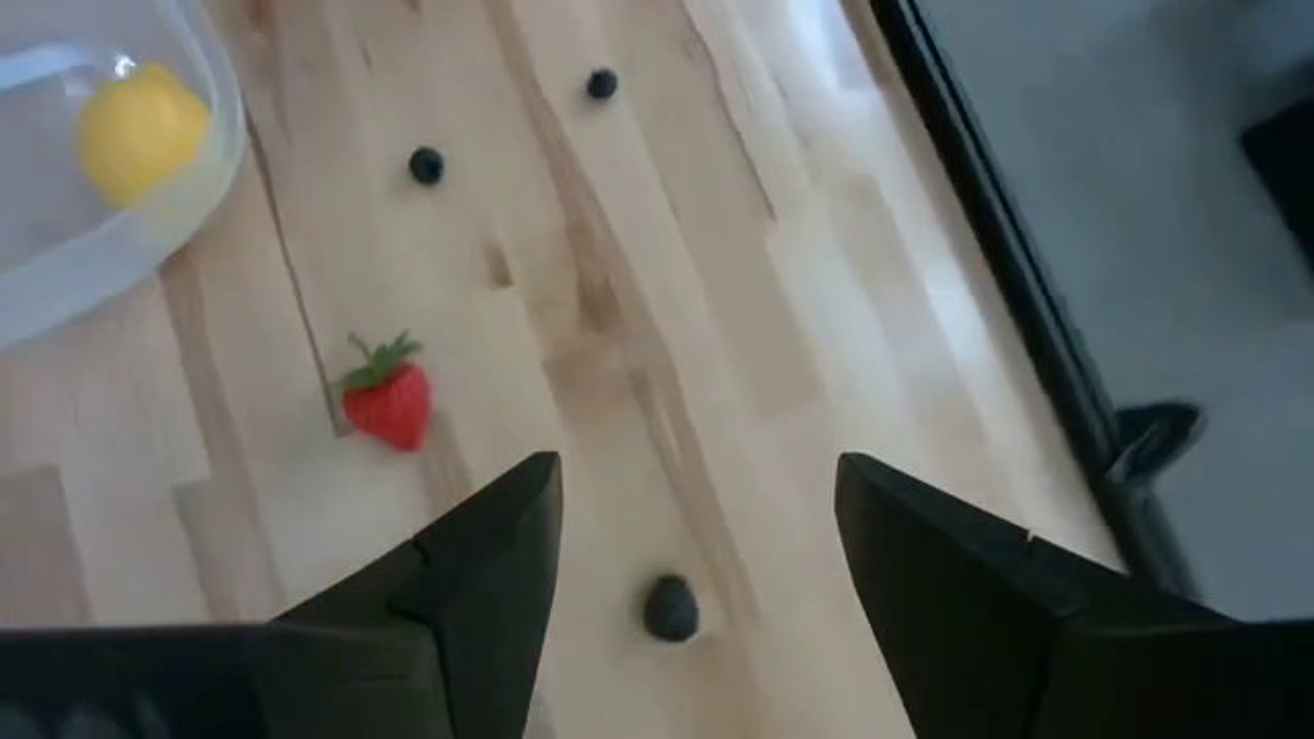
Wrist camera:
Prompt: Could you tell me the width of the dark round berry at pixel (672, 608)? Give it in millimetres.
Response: 24 mm

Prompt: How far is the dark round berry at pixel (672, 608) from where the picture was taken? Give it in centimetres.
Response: 27.9 cm

